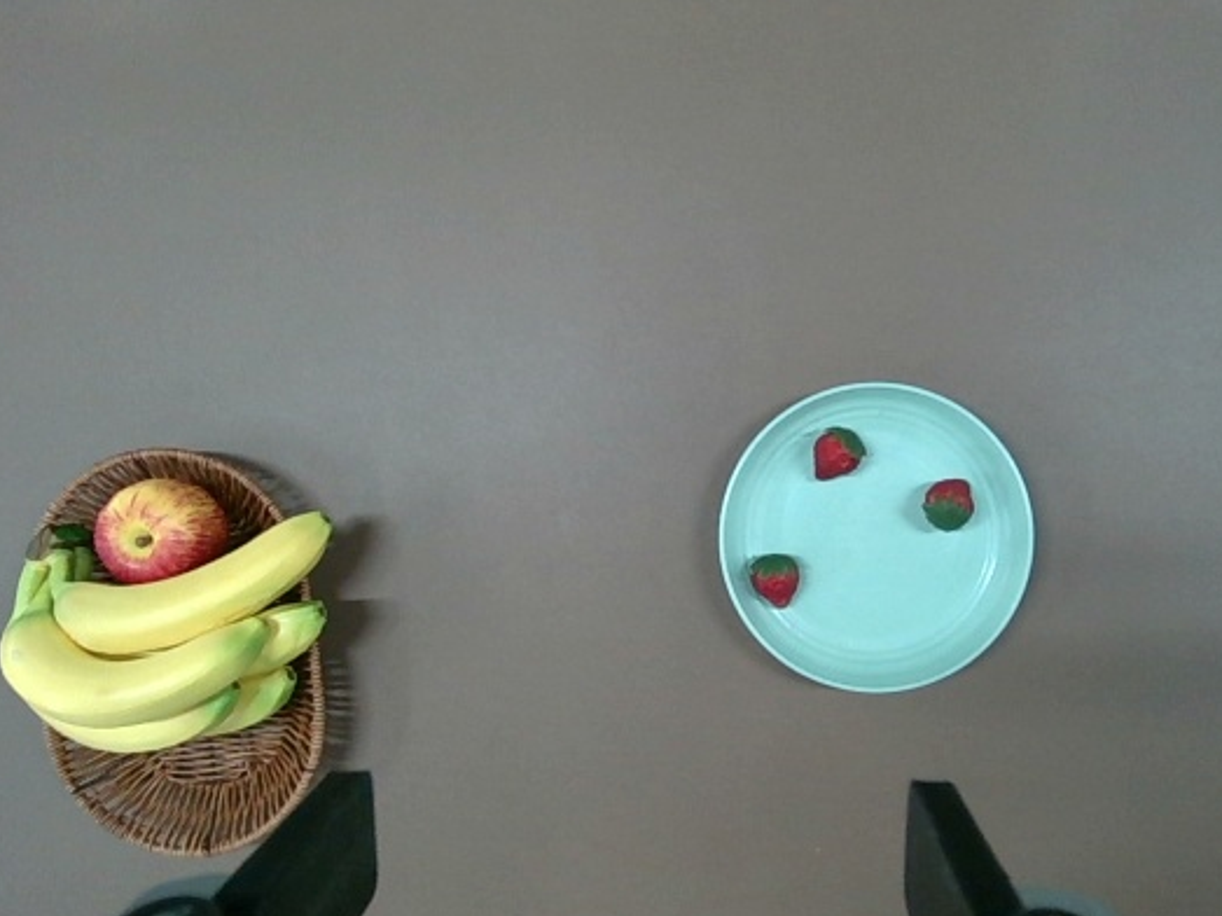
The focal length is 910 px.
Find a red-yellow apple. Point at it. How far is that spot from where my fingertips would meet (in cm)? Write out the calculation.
Where the fingertips would meet: pixel (642, 831), depth ~ 16.4 cm
Red-yellow apple: pixel (160, 526), depth ~ 57.1 cm
Forward = object depth - fingertip depth = 57.1 - 16.4 = 40.7 cm
Right of the fingertips ~ -33.2 cm
Down from the fingertips ~ -3.8 cm
Distance = sqrt(forward**2 + right**2 + down**2) = sqrt(40.7**2 + (-33.2)**2 + (-3.8)**2) = 52.7 cm
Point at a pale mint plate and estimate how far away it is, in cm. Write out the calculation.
Location: (903, 601)
Edges: (720, 538), (1033, 538)
Size in pixels = 1033 - 720 = 313 px
Actual size ~ 19.8 cm
Distance = focal length * actual size / size in pixels = 910 * 19.8 / 313 = 57.6 cm
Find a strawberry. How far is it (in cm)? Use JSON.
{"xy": [839, 449], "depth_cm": 57.0}
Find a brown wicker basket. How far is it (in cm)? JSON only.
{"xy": [211, 795], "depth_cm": 63.7}
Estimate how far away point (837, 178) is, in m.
0.60
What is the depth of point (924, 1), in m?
0.59
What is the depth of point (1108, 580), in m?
0.59
